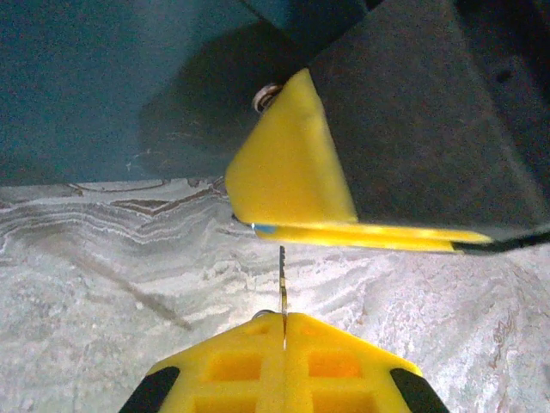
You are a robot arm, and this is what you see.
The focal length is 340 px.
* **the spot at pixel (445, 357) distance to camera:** 20.4 centimeters.
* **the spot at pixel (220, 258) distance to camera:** 14.3 centimeters.
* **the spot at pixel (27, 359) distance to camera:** 9.3 centimeters.
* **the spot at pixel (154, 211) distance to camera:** 13.4 centimeters.
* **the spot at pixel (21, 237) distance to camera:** 10.4 centimeters.
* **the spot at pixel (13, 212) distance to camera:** 10.6 centimeters.
